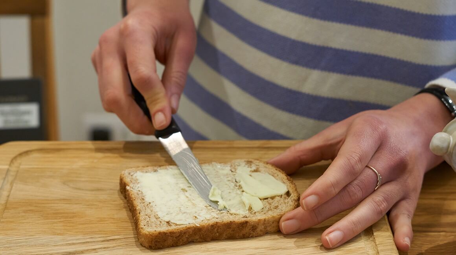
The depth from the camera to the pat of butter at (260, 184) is 50 centimeters.
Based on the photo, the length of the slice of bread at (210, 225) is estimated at 11 centimeters.
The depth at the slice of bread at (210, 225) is 45 centimeters.
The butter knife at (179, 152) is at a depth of 52 centimeters.
